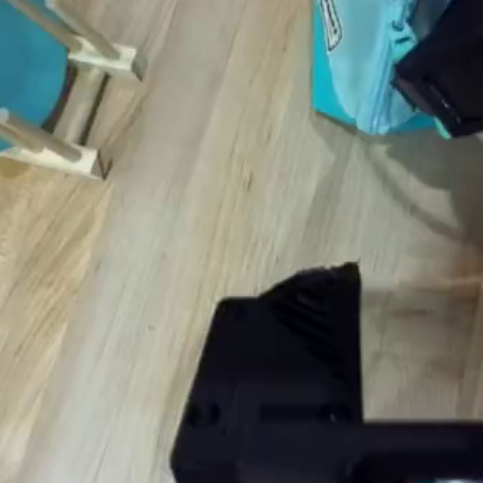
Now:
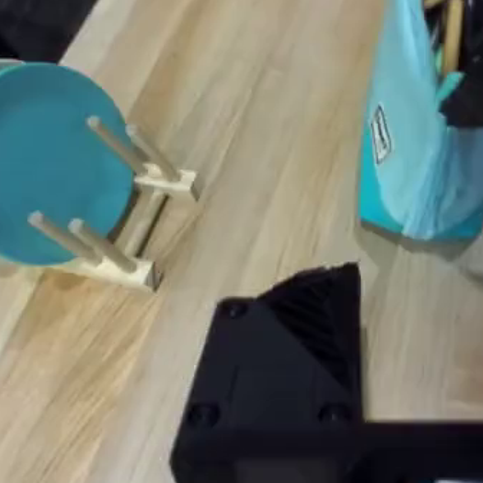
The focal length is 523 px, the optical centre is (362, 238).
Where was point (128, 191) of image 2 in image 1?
[63, 70]
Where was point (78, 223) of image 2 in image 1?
[5, 114]
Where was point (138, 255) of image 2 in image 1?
[82, 141]
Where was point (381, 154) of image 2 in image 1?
[332, 40]
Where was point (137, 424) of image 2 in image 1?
[100, 310]
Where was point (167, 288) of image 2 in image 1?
[117, 175]
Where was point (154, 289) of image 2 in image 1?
[103, 177]
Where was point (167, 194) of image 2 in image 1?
[107, 73]
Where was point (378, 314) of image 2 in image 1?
[334, 204]
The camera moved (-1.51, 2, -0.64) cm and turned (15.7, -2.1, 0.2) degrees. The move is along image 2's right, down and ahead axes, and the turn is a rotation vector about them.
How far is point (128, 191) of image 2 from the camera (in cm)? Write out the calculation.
Match in image 1: (63, 70)
Lens distortion: small
Without the rotation = (63, 70) rotated by (-15.7, 2.1, -0.2) degrees = (101, 221)
Shift in y = 221 − 191 = 30 px
Pixels from centre = 221 − 238 = -17 px
Depth = (focal length × move down − pixels from centre × move ahead) / shift = (523 × 2 − (-17) × (-0.64)) / 30 = (1046 − 10.88) / 30 = 1035.12 / 30 = 34.5 cm
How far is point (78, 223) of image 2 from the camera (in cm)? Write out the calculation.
Match in image 1: (5, 114)
Lens distortion: small
Without the rotation = (5, 114) rotated by (-15.7, 2.1, -0.2) degrees = (41, 262)
Shift in y = 262 − 223 = 39 px
Pixels from centre = 262 − 238 = 24 px
Depth = (focal length × move down − pixels from centre × move ahead) / shift = (523 × 2 − 24 × (-0.64)) / 39 = (1046 − (-15.36)) / 39 = 1061.36 / 39 = 27.2 cm
